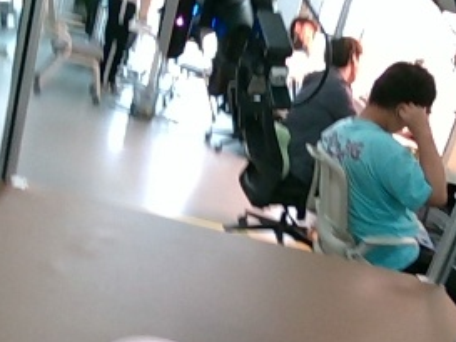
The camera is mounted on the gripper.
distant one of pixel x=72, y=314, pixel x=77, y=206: Pixel x=77, y=206
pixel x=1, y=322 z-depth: 1.07 m
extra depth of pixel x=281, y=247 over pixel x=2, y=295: 0.57 m
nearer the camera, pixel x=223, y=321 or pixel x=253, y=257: Pixel x=223, y=321
